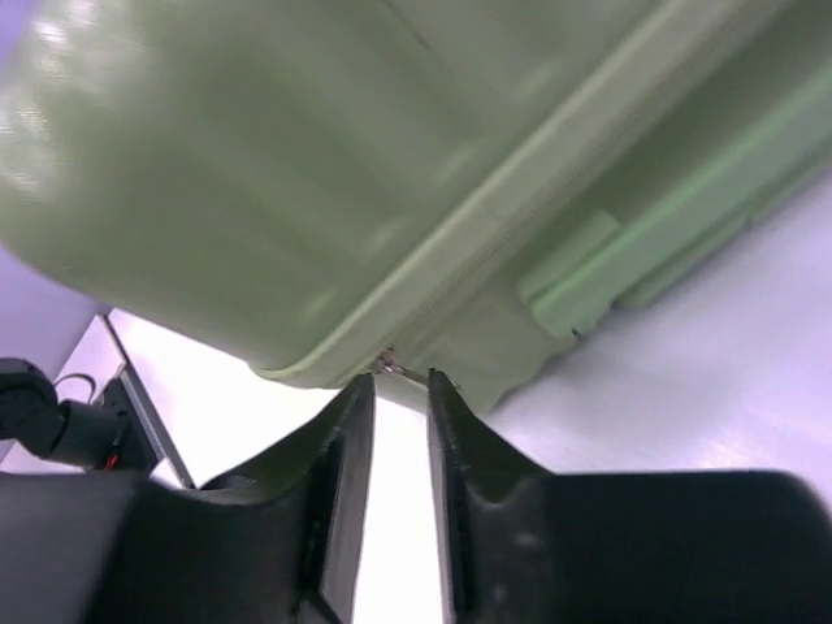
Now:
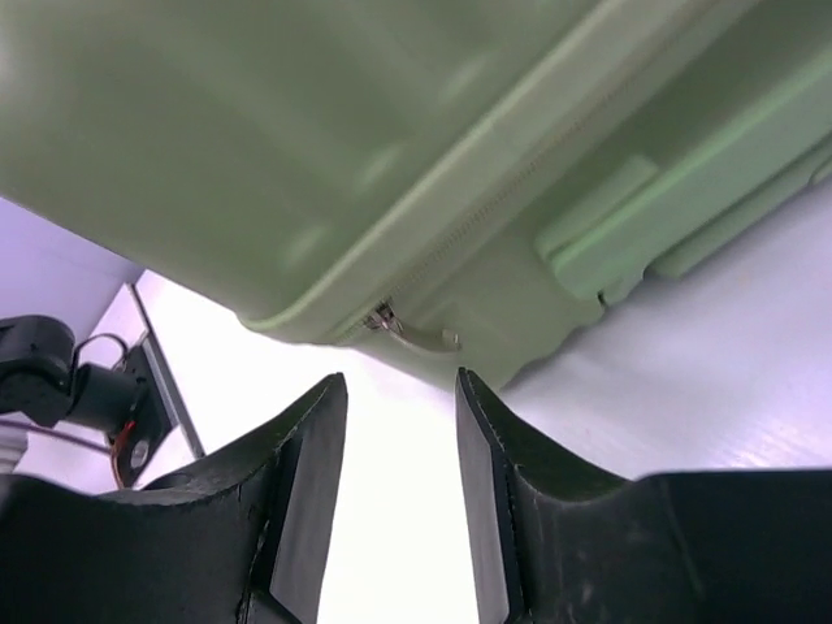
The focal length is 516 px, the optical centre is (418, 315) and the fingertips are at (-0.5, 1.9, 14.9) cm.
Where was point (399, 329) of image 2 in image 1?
[400, 371]
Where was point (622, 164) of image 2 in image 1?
[587, 218]
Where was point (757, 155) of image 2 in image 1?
[704, 210]
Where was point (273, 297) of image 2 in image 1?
[288, 350]
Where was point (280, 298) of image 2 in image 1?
[294, 351]
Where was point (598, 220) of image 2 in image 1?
[572, 270]
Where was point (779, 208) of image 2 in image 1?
[727, 242]
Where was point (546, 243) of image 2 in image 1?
[525, 290]
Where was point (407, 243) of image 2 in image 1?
[407, 299]
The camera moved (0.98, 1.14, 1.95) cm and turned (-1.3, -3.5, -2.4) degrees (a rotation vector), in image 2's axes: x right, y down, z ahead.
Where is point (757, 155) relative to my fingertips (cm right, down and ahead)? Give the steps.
In image 1: (704, 210)
Lens distortion: small
With the camera's turn undone = (704, 210) rotated by (1.3, 3.5, 2.4) degrees = (753, 207)
Disparity in y = 207 - 155 = 52 px
Pixels from centre = 207 - 315 = -108 px
Depth = (focal length × move down - pixels from centre × move ahead) / disparity = (516 × 1.14 - (-108) × 1.95) / 52 = (588.24 - (-210.6)) / 52 = 798.84 / 52 = 15.4 cm
Right of the camera ≈ 10.3 cm
Down from the camera ≈ -4.9 cm
Offset = (right, down, depth) - fingertips = (10.3, -4.9, 15.4) - (-0.5, 1.9, 14.9) = (10.8, -6.8, 0.5) cm
Between the fingers? no
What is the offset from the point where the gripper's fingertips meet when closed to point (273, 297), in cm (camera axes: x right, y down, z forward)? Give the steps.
In image 1: (288, 350)
Lens distortion: small
With the camera's turn undone = (288, 350) rotated by (1.3, 3.5, 2.4) degrees = (320, 333)
Disparity in x = 320 - 273 = 47 px
Pixels from centre = 320 - 418 = -98 px
Depth = (focal length × move right - pixels from centre × move ahead) / disparity = (516 × 0.98 - (-98) × 1.95) / 47 = (505.68 - (-191.1)) / 47 = 696.78 / 47 = 14.8 cm
Right of the camera = (x - centre x) × depth / focal length = (273 - 418) × 14.8 / 516 = -4.2 cm
Down from the camera = (y - centre y) × depth / focal length = (297 - 315) × 14.8 / 516 = -0.5 cm
Offset = (right, down, depth) - fingertips = (-4.2, -0.5, 14.8) - (-0.5, 1.9, 14.9) = (-3.7, -2.4, -0.1) cm
Between the fingers? no
